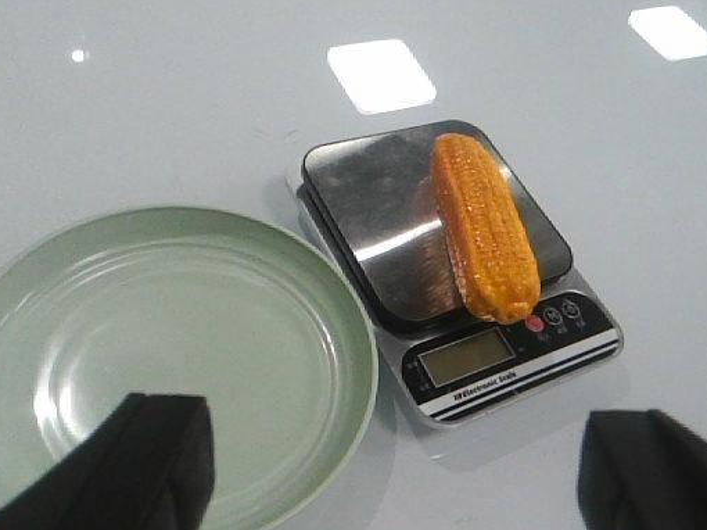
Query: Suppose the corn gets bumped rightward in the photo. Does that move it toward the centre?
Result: no
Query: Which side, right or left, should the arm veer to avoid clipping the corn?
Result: left
